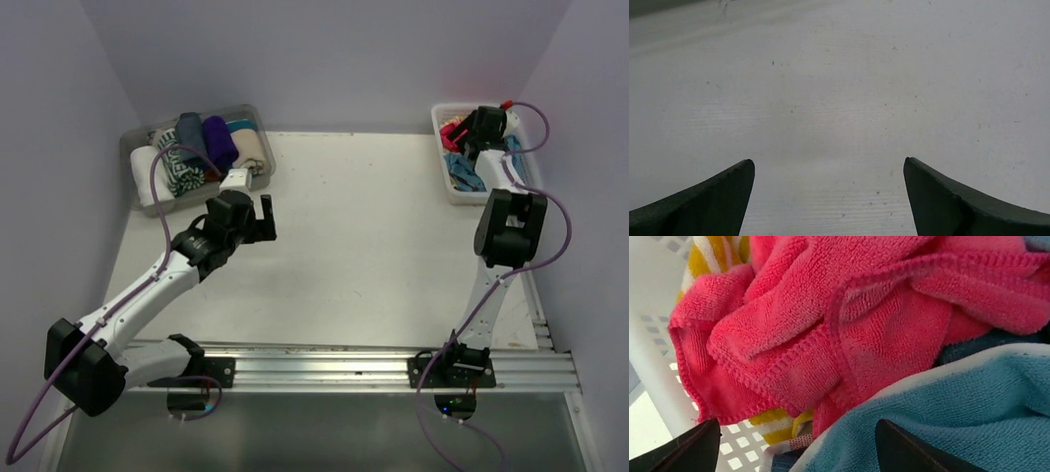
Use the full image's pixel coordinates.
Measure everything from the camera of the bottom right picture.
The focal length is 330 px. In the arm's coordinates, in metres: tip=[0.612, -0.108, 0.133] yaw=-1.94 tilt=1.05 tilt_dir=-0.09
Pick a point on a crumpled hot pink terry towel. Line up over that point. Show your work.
Crumpled hot pink terry towel: pixel (861, 291)
Where the gripper would land: (820, 427)
Error right in the picture ≈ 0.037 m
Error up in the picture ≈ 0.050 m
Picture right, in the arm's axes = (cos(yaw), sin(yaw)) = (cos(-1.94), sin(-1.94)) = (-0.361, -0.933)
Picture up, in the arm's axes = (-sin(yaw), cos(yaw)) = (0.933, -0.361)
Move = error right * picture right + error up * picture up = 0.037 * (-0.361, -0.933) + 0.050 * (0.933, -0.361) = (0.033, -0.053) m
New position = tip + move = (0.612, -0.108) + (0.033, -0.053) = (0.645, -0.161) m
Distance to move = sqrt(0.033^2 + (-0.053)^2) = 0.062 m
Lined up to begin with (within 0.02 m)? 0.062 >= 0.02, so no
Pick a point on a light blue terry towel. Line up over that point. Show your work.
Light blue terry towel: pixel (978, 421)
Where the gripper would land: (820, 427)
Error right in the picture ≈ 0.075 m
Error up in the picture ≈ 0.004 m
Picture right, in the arm's axes = (cos(yaw), sin(yaw)) = (cos(-1.94), sin(-1.94)) = (-0.361, -0.933)
Picture up, in the arm's axes = (-sin(yaw), cos(yaw)) = (0.933, -0.361)
Move = error right * picture right + error up * picture up = 0.075 * (-0.361, -0.933) + 0.004 * (0.933, -0.361) = (-0.023, -0.071) m
New position = tip + move = (0.612, -0.108) + (-0.023, -0.071) = (0.589, -0.179) m
Distance to move = sqrt((-0.023)^2 + (-0.071)^2) = 0.075 m
Lined up to begin with (within 0.02 m)? 0.075 >= 0.02, so no
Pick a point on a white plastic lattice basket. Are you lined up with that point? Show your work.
White plastic lattice basket: pixel (643, 275)
Where the gripper would land: (820, 427)
Error right in the picture ≈ -0.115 m
Error up in the picture ≈ 0.098 m
Picture right, in the arm's axes = (cos(yaw), sin(yaw)) = (cos(-1.94), sin(-1.94)) = (-0.361, -0.933)
Picture up, in the arm's axes = (-sin(yaw), cos(yaw)) = (0.933, -0.361)
Move = error right * picture right + error up * picture up = -0.115 * (-0.361, -0.933) + 0.098 * (0.933, -0.361) = (0.133, 0.072) m
New position = tip + move = (0.612, -0.108) + (0.133, 0.072) = (0.745, -0.036) m
Distance to move = sqrt(0.133^2 + 0.072^2) = 0.151 m
Lined up (within 0.02 m)? 0.151 >= 0.02, so no
